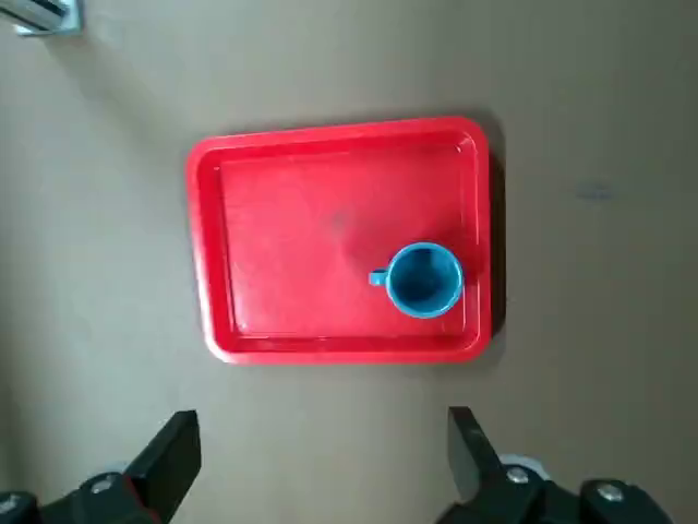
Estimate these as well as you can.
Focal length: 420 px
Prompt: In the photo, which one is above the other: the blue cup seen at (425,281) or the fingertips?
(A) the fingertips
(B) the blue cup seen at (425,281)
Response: B

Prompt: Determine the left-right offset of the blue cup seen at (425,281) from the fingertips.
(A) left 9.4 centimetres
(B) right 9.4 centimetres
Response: B

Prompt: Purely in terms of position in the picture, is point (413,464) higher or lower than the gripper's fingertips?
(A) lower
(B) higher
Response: A

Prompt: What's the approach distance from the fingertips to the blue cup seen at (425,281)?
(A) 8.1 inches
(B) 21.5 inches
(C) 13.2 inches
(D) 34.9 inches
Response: C

